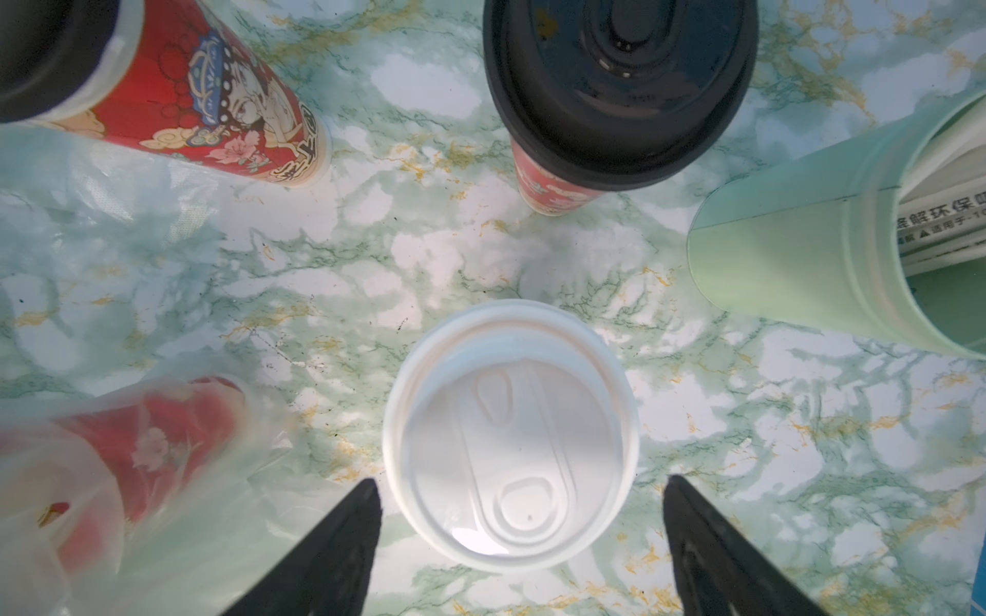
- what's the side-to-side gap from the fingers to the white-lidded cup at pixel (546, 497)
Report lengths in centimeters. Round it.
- Right: 1 cm.
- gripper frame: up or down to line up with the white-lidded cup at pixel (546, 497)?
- Down.
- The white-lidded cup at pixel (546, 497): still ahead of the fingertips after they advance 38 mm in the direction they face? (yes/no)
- No.
